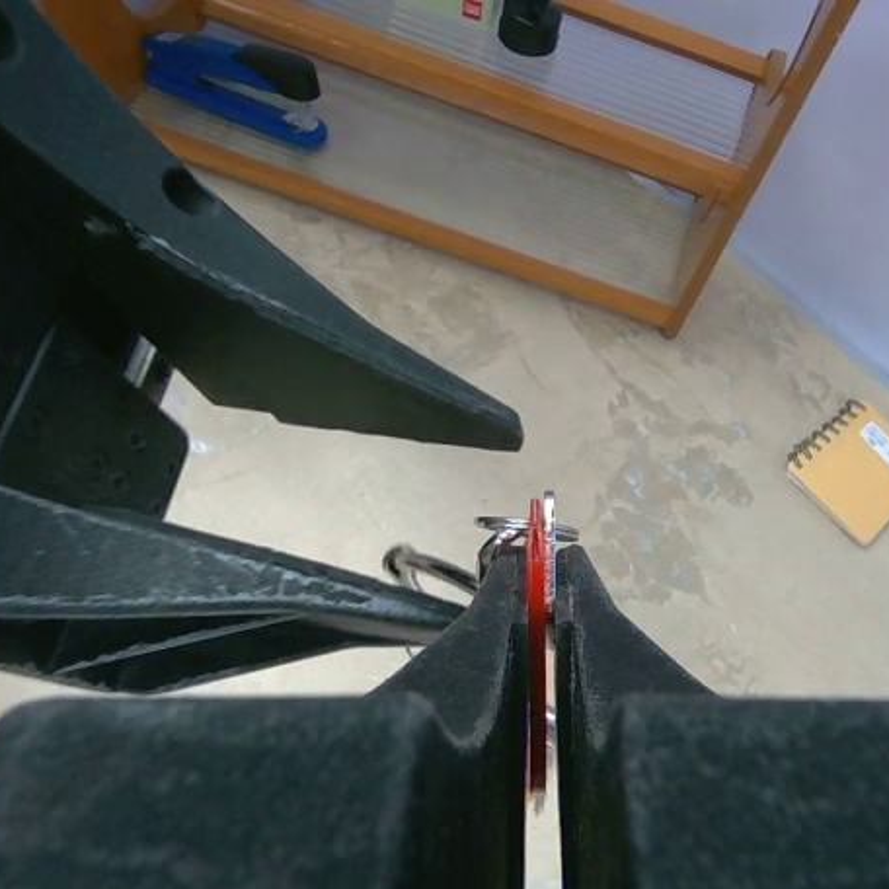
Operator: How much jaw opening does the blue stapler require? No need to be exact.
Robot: 65 millimetres
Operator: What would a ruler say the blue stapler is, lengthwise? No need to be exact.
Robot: 140 millimetres
